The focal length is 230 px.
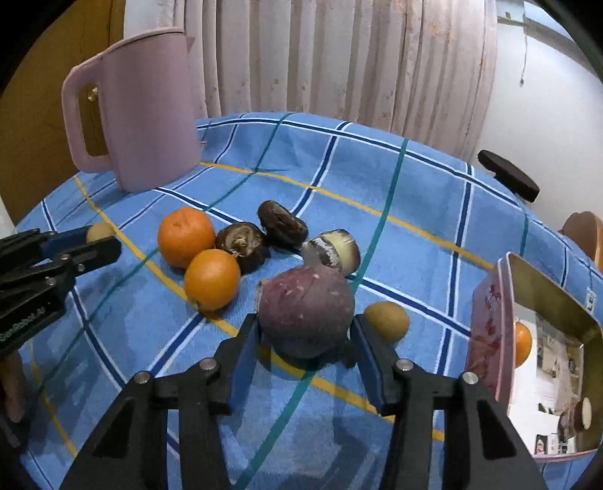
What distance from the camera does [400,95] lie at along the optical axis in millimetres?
943

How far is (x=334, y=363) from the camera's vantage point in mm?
121

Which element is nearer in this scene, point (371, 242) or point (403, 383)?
point (403, 383)

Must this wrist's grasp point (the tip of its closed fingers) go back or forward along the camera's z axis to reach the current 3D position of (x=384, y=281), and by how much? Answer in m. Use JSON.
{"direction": "forward", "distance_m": 0.034}

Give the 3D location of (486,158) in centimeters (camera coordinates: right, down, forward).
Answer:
(135.9, -75.9, 120.1)

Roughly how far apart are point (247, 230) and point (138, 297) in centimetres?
9.8

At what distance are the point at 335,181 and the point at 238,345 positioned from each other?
0.621ft

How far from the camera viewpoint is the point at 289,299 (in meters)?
0.098

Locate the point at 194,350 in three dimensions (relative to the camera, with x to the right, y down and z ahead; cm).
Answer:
(-6.5, 5.3, 11.8)

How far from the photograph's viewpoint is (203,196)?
226mm

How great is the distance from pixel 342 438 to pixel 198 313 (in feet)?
0.373

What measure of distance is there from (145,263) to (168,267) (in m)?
0.026

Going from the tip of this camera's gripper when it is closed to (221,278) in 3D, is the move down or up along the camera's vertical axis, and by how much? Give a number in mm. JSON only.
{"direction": "up", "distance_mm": 26}

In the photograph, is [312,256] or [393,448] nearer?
[393,448]

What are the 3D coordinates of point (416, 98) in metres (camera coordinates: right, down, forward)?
(0.667, -0.957, 1.006)

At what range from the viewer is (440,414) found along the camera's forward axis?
9.6 centimetres

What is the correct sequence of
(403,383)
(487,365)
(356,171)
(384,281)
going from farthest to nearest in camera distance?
(356,171) > (384,281) > (487,365) > (403,383)

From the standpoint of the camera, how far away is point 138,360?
0.107 meters

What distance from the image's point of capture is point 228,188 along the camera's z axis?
0.234 metres

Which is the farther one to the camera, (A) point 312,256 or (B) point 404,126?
(B) point 404,126

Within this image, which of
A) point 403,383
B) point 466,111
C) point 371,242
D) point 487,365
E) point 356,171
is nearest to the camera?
point 403,383

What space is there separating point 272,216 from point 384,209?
0.111m

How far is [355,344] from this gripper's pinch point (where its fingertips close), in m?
0.036

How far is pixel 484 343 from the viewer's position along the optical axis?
0.108 metres

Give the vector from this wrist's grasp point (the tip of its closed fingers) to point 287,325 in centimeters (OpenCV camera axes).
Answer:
(-0.8, -0.8, -3.2)

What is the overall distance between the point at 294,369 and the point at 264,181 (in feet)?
0.632

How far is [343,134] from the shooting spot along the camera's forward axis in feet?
0.750
